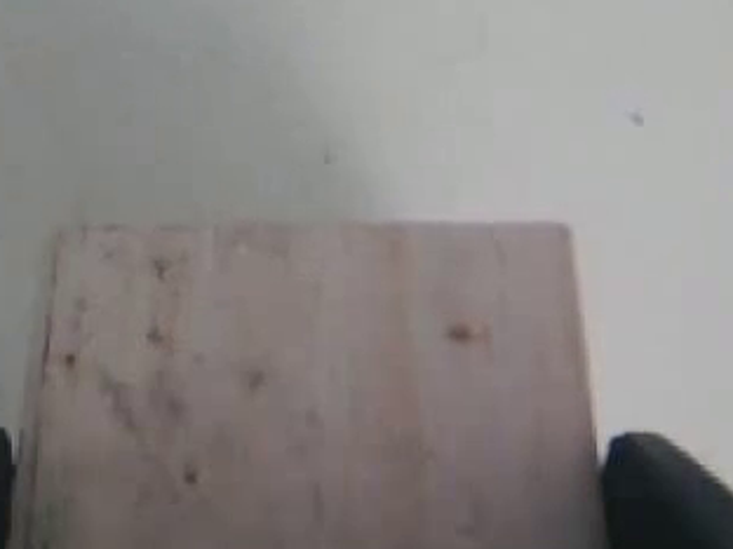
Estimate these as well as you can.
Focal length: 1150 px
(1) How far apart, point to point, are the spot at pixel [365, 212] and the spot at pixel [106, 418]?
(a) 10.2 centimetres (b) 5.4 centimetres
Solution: (a)
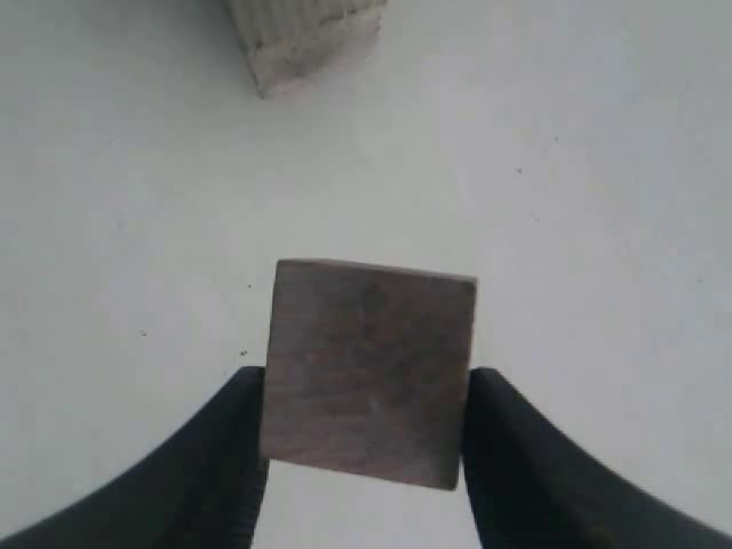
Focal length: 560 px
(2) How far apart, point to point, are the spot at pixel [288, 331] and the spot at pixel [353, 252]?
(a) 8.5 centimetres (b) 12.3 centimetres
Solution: (b)
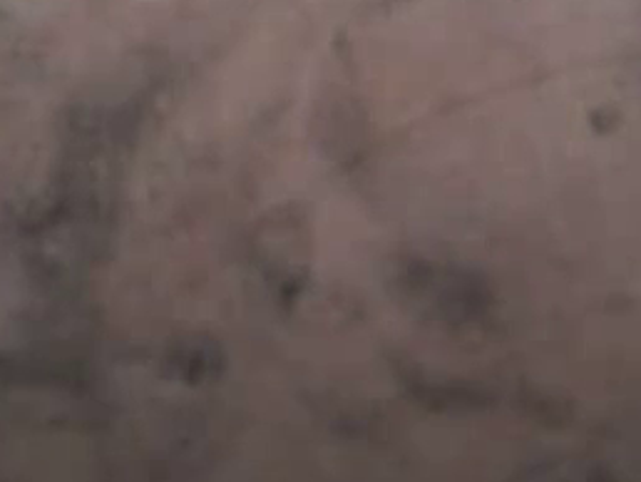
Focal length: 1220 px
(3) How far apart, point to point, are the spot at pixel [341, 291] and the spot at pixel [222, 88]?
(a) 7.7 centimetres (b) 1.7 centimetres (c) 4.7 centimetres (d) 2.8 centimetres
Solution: (b)
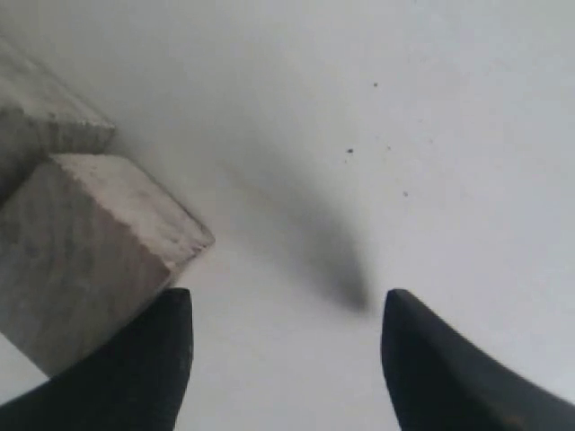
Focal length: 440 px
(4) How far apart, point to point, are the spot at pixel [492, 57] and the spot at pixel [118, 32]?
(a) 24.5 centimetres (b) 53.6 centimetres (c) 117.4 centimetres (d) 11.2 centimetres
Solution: (d)
